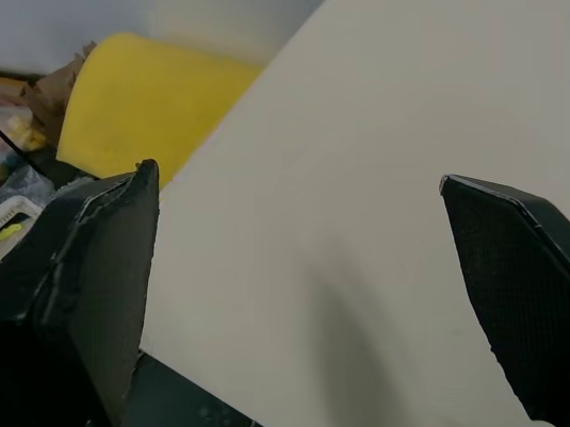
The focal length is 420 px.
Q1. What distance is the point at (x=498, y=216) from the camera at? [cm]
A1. 7.7

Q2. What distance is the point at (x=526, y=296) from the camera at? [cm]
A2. 6.9

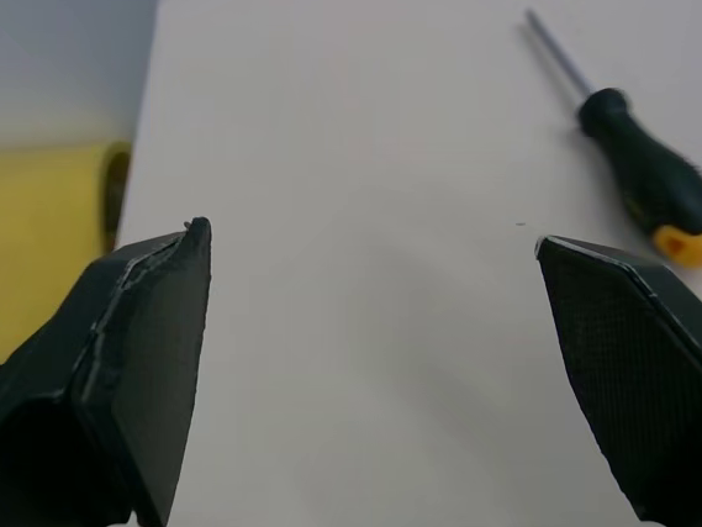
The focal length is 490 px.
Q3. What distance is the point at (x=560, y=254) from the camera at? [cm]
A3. 9.1

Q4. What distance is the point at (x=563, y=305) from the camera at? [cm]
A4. 9.0

